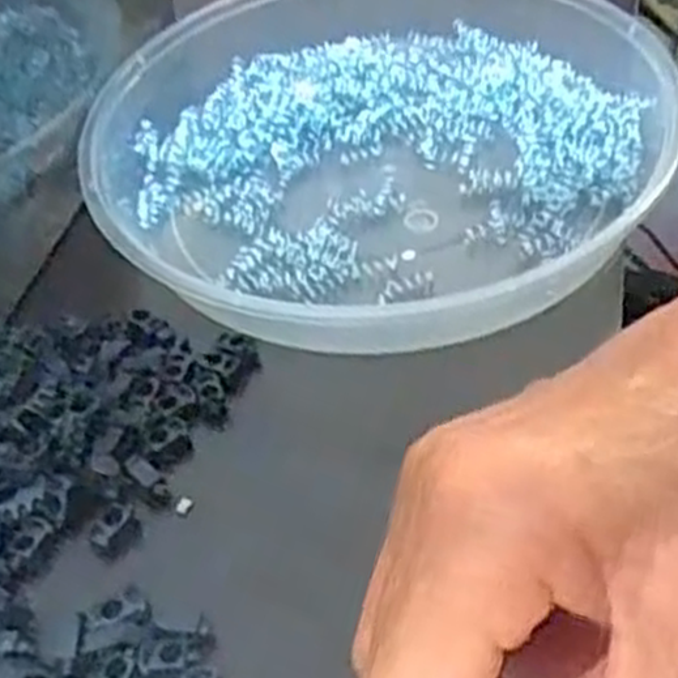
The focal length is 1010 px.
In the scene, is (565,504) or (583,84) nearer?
(565,504)

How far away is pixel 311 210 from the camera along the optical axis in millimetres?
405

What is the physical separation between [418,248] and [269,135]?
0.309ft

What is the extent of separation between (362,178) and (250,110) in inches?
2.64

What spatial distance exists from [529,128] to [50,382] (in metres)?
0.217

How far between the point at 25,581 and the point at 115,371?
7.6 cm

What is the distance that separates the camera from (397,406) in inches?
13.63

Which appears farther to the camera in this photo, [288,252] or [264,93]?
[264,93]

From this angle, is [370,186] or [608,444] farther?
[370,186]

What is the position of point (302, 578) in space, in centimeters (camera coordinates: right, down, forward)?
(-1.0, 7.0, 30.5)

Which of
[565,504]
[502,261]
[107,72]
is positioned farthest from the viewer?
[107,72]

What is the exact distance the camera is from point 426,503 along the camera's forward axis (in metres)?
0.171

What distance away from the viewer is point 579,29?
442 mm

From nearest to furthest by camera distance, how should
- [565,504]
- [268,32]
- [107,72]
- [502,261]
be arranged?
1. [565,504]
2. [502,261]
3. [107,72]
4. [268,32]

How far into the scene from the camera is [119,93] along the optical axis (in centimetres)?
43.5

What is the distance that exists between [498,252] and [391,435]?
88 mm

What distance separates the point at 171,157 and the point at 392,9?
0.140 metres

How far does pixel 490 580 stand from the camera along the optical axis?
16.4 centimetres

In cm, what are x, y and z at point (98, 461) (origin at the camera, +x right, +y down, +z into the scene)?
(-7.5, 3.8, 32.5)

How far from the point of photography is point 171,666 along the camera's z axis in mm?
280

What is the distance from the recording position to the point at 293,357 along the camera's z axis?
359 millimetres

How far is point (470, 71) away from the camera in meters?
0.453

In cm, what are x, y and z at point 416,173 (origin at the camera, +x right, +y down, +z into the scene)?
(3.2, -6.9, 41.6)
